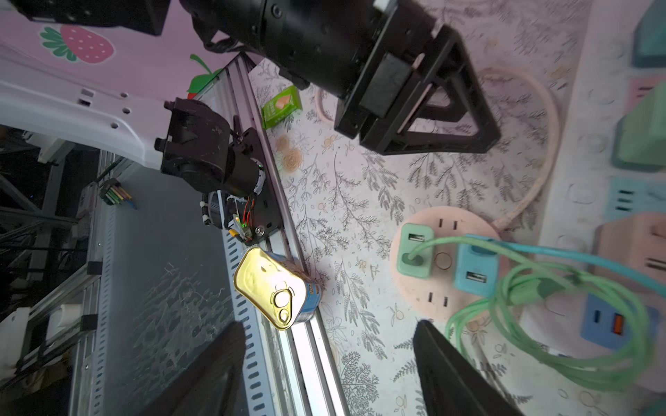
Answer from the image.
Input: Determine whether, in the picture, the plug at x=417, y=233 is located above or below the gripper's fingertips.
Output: above
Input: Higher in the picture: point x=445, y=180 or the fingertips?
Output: point x=445, y=180
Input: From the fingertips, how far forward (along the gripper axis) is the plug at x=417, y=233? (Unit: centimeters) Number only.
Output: 11.7
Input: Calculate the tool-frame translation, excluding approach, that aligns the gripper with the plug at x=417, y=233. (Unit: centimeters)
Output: right by 8.3 and down by 3.2
